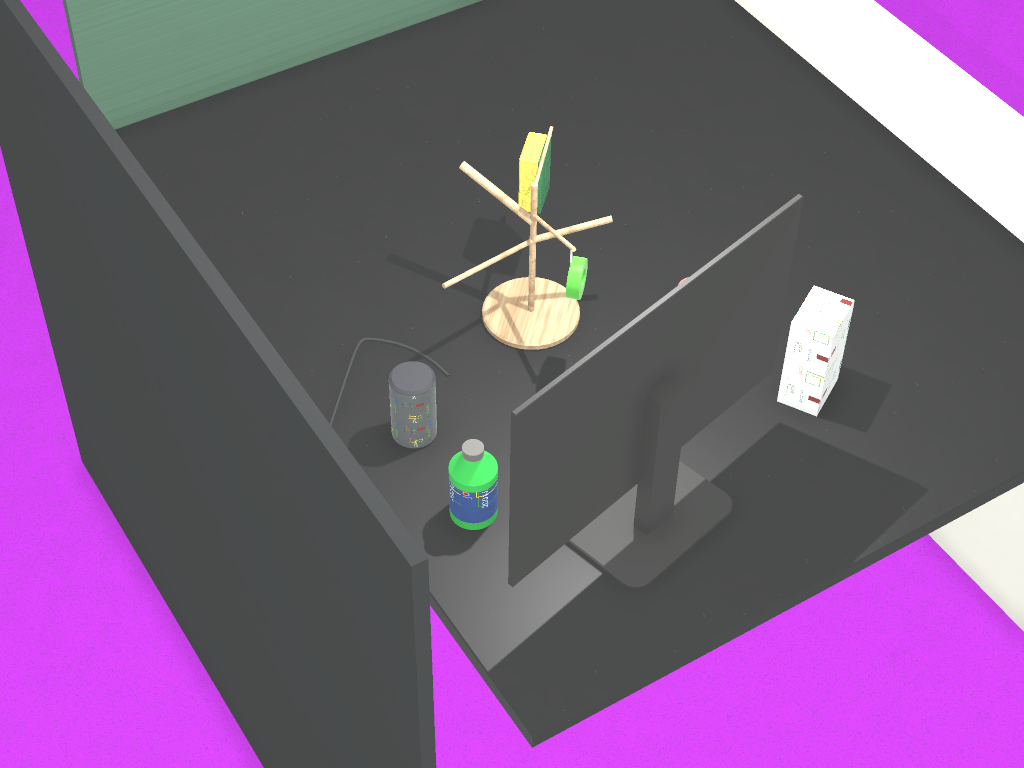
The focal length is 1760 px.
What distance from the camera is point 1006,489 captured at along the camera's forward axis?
2.545m

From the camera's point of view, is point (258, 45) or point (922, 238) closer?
point (922, 238)

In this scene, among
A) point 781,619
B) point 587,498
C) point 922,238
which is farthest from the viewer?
point 781,619

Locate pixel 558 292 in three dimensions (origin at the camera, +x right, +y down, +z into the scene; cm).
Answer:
(7.3, -14.3, 276.1)

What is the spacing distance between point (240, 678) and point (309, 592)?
0.747 m

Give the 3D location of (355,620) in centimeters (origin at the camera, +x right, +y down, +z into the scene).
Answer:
(-18.7, 28.3, 210.6)

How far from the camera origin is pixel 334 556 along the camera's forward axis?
81.65 inches

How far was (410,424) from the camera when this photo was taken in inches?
98.96

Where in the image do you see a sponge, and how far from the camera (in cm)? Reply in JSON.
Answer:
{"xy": [531, 170], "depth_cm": 259.9}

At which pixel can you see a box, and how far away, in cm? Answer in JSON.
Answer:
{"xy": [815, 350], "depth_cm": 251.9}

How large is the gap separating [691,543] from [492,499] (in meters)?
0.281

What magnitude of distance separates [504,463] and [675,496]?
0.823ft

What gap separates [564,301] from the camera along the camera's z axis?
2748mm

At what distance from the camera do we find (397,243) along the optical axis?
2854 millimetres

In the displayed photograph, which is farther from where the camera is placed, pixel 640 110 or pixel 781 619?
pixel 781 619

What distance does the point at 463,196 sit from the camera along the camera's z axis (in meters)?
2.934

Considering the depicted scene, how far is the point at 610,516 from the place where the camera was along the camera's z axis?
246.3 cm

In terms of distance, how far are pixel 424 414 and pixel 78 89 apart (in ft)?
2.126

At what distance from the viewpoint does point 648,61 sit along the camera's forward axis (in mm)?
3190
